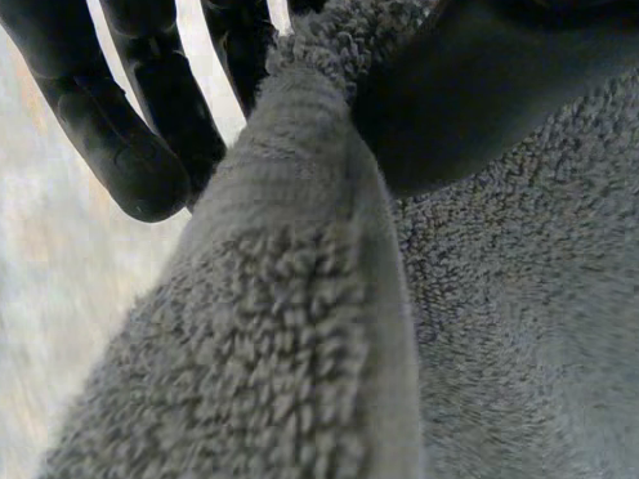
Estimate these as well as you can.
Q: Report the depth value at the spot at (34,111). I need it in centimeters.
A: Estimated at 61 cm.
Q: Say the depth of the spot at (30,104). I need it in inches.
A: About 24 in from the camera.
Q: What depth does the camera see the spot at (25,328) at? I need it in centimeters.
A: 61 cm or so.
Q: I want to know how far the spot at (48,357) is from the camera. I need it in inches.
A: 24 in.
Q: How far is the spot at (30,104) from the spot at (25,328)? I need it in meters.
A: The distance is about 0.28 m.
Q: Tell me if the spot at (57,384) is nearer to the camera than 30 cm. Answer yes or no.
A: no
